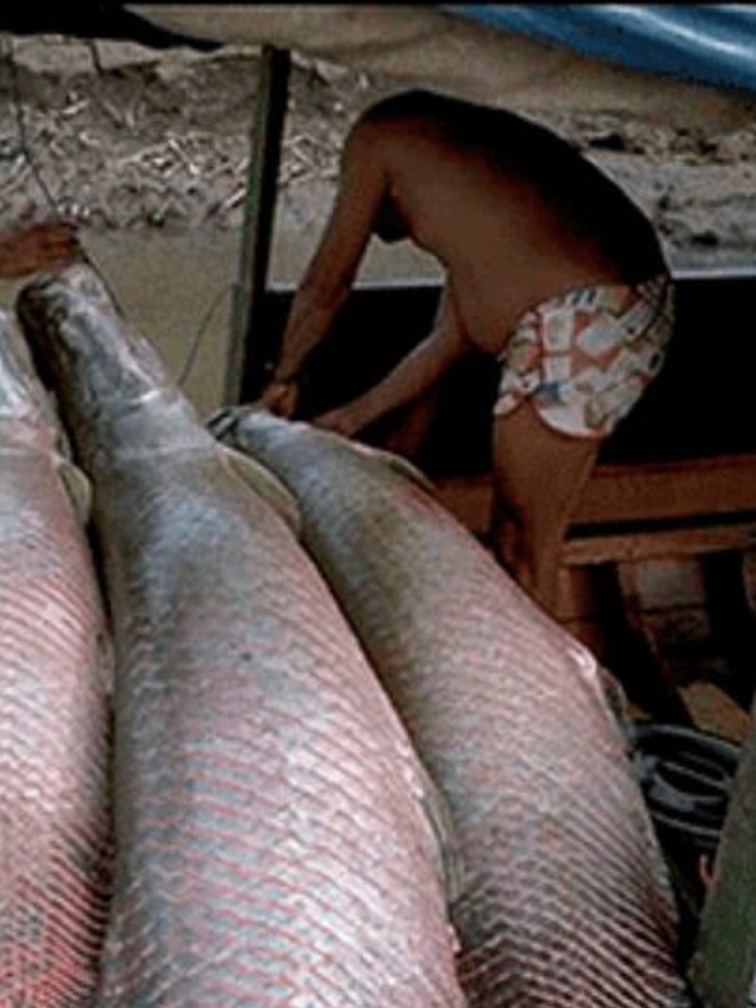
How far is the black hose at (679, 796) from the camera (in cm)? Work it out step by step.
Opposite edges: (687, 725), (688, 844)
Real size ≈ 28.5 cm
Apparent size = √((688 − 687)² + (844 − 725)²) = 119 px
Focal length ≈ 1690 px
Depth = focal length × real size / apparent size = 1690 × 28.5 / 119 = 404.7 cm
